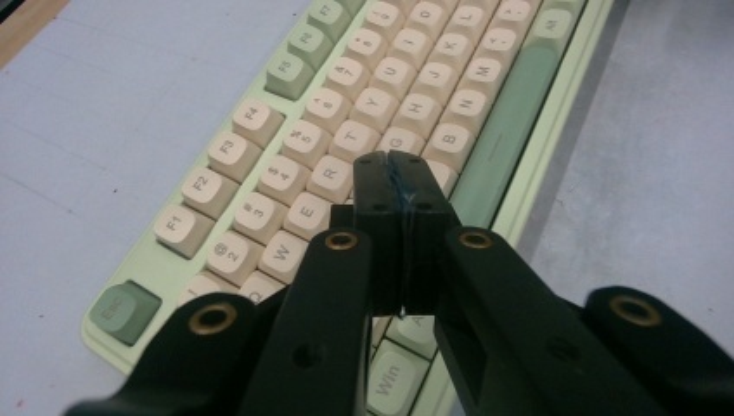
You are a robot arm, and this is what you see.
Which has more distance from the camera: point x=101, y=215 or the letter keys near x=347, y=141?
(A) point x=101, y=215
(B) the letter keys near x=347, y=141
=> (A) point x=101, y=215
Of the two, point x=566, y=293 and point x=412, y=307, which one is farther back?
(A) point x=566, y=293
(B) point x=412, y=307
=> (A) point x=566, y=293
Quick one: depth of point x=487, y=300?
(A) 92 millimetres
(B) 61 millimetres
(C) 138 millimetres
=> (B) 61 millimetres
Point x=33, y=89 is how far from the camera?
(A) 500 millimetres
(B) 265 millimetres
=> (B) 265 millimetres
